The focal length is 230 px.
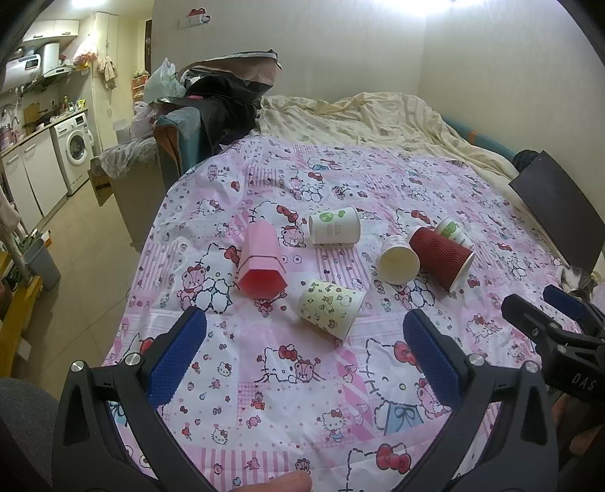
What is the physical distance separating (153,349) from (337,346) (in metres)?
0.246

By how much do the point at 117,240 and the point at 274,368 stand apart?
144.6 cm

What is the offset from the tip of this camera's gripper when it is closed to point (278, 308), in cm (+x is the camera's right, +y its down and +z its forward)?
(-3.4, 5.7, 18.4)

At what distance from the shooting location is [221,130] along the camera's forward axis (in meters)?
0.891

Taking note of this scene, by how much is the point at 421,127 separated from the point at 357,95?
1.531 ft

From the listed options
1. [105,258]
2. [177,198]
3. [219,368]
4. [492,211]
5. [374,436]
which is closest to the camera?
[374,436]

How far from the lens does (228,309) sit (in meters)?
0.292

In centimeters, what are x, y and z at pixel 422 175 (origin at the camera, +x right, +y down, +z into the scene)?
(42.2, -23.9, 72.9)

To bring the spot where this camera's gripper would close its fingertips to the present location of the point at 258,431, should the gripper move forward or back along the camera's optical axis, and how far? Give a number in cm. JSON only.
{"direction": "forward", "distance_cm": 3.9}

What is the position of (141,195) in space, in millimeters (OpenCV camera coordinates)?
(-584, -171, 677)

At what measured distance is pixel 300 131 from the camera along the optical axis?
1.038 metres

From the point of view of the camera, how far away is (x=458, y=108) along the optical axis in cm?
109.6

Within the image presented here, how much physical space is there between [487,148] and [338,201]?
1.043 m

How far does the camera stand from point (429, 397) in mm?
209

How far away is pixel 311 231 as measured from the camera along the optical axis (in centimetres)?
40.6

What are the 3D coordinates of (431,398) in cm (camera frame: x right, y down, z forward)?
(15.7, 19.2, 20.8)

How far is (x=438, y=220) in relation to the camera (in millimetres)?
517

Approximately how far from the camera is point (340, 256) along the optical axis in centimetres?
40.6

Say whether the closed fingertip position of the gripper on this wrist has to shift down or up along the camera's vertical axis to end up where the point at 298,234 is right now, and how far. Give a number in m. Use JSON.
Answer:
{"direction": "up", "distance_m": 0.050}

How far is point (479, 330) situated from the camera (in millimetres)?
288

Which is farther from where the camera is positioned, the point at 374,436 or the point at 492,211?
the point at 492,211

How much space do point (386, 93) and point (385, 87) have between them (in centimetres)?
13.2

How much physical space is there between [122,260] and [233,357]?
1205mm

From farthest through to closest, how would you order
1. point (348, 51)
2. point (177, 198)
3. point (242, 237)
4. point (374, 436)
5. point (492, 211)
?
1. point (348, 51)
2. point (492, 211)
3. point (177, 198)
4. point (242, 237)
5. point (374, 436)

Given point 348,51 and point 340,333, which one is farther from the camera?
point 348,51

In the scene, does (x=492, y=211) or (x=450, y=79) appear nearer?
(x=492, y=211)

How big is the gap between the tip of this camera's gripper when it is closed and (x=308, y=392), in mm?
158
